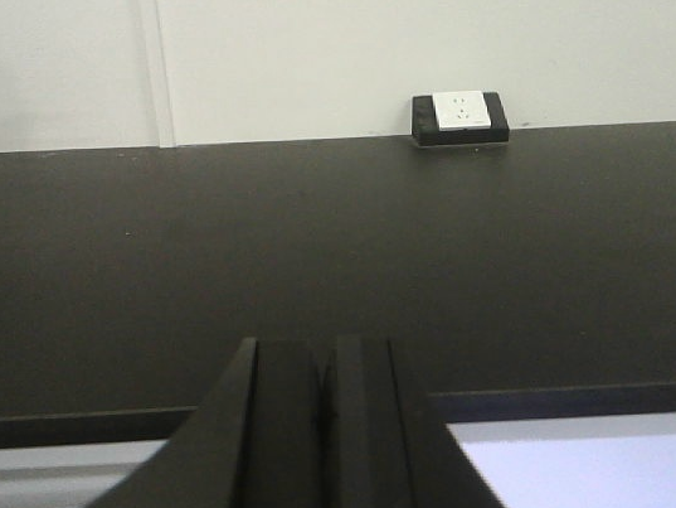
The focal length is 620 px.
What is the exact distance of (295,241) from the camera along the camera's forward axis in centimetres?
64.8

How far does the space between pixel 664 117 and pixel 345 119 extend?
55.3 centimetres

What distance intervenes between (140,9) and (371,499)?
40.67 inches

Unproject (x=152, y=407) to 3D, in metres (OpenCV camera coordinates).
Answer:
(-0.119, 0.099, 0.407)

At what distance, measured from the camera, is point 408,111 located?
1059 mm

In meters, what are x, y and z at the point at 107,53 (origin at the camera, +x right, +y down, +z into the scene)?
(-0.373, -0.324, 0.992)

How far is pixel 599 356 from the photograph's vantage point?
1.470ft

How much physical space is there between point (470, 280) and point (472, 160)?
15.64 inches

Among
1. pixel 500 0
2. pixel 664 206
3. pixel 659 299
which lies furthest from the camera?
pixel 500 0

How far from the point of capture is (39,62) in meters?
0.990

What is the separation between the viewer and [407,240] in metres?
0.644

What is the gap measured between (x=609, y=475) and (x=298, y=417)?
437 mm

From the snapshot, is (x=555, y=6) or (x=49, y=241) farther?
(x=555, y=6)

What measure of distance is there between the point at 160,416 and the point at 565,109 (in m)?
0.911

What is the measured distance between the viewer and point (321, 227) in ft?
2.247

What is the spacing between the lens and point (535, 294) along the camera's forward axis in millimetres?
531

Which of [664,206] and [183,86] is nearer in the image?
[664,206]

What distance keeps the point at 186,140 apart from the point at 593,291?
74.1 cm

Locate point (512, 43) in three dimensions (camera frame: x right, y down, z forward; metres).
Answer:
(0.288, -0.347, 1.024)

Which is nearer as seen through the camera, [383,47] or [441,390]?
[441,390]

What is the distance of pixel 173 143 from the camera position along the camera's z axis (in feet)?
3.454

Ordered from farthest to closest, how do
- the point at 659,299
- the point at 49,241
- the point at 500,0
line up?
the point at 500,0
the point at 49,241
the point at 659,299

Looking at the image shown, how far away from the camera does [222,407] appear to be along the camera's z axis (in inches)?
3.76
